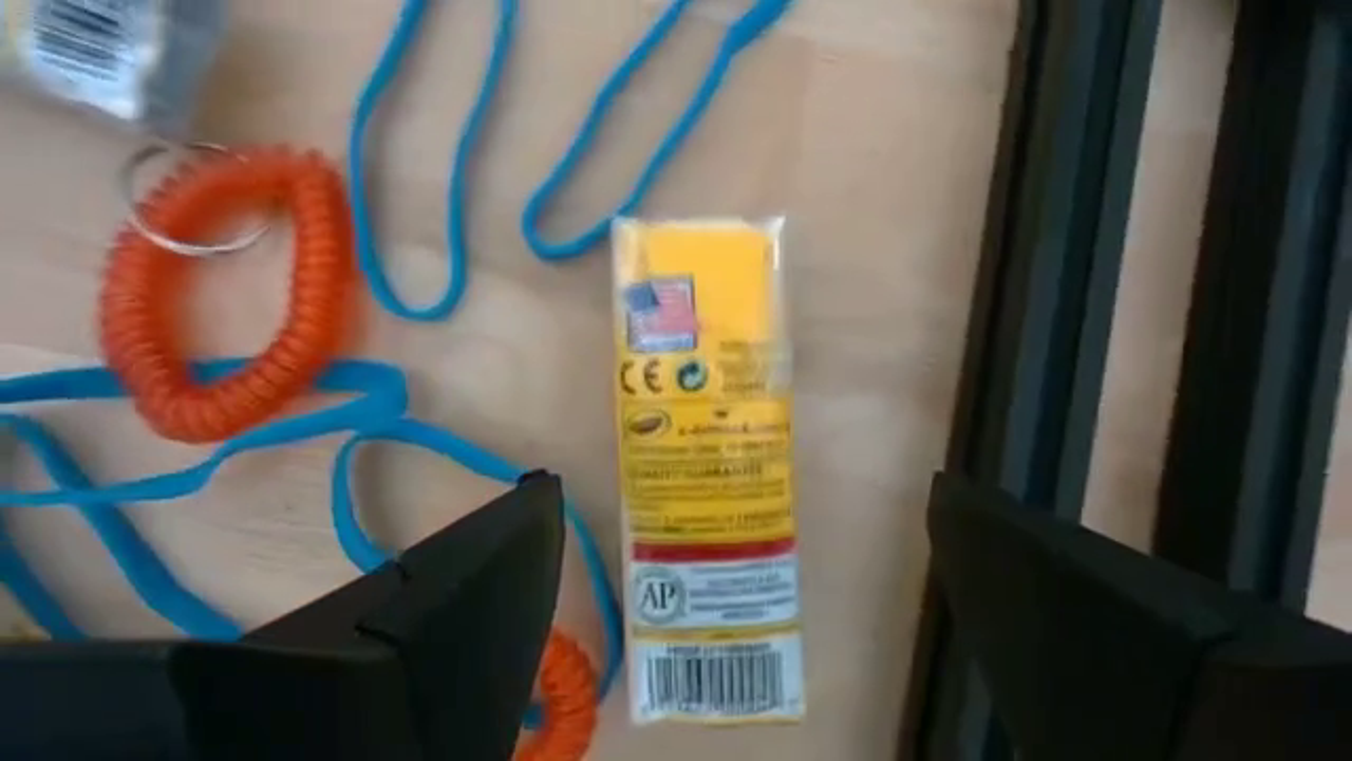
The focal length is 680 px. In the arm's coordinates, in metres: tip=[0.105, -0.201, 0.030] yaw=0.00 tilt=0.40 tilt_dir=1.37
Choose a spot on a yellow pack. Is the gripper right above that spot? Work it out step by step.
Yellow pack: at (700, 457)
Going straight down, the gripper lands at: (730, 489)
Gap right in the image ≈ -0.006 m
Gap up in the image ≈ 0.006 m
Image right, in the arm's axes = (cos(yaw), sin(yaw)) = (cos(0.00), sin(0.00)) = (1.000, 0.000)
Image up, in the arm's axes = (-sin(yaw), cos(yaw)) = (0.000, 1.000)
Move = gap right × image right + gap up × image up = -0.006 × (1.000, 0.000) + 0.006 × (0.000, 1.000) = (-0.006, 0.006) m
Goal = tip + move = (0.105, -0.201) + (-0.006, 0.006) = (0.099, -0.195) m
Length of the move = √((-0.006)² + 0.006²) = 0.008 m
Lined up (within 0.02 m)? 0.008 < 0.02, so yes
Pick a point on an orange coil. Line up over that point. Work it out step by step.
Orange coil: at (220, 286)
Going straight down, the gripper lands at: (730, 489)
Gap right in the image ≈ -0.098 m
Gap up in the image ≈ 0.038 m
Image right, in the arm's axes = (cos(yaw), sin(yaw)) = (cos(0.00), sin(0.00)) = (1.000, 0.000)
Image up, in the arm's axes = (-sin(yaw), cos(yaw)) = (0.000, 1.000)
Move = gap right × image right + gap up × image up = -0.098 × (1.000, 0.000) + 0.038 × (0.000, 1.000) = (-0.098, 0.038) m
Goal = tip + move = (0.105, -0.201) + (-0.098, 0.038) = (0.007, -0.163) m
Length of the move = √((-0.098)² + 0.038²) = 0.105 m
Lined up before the move (within 0.02 m)? 0.105 ≥ 0.02, so no
